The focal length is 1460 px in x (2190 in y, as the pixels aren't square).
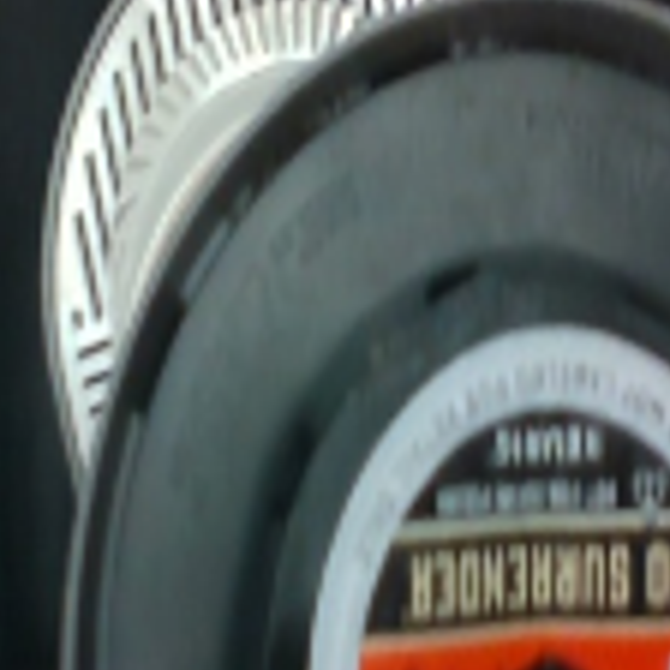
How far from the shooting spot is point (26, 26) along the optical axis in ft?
1.356

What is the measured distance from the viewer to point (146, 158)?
39.2 cm

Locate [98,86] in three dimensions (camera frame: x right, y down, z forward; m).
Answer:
(-0.063, -0.044, 0.395)

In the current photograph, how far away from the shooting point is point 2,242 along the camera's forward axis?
16.59 inches

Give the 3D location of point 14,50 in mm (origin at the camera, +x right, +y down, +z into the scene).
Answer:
(-90, -53, 414)

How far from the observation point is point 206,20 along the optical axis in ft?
1.297

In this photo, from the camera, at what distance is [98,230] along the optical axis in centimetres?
40.1

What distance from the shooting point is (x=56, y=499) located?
1.423 feet

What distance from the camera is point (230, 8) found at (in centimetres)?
39.6

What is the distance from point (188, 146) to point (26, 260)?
6.7cm

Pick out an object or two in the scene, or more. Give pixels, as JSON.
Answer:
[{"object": "pod", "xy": [553, 643]}]

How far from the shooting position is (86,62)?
395 millimetres
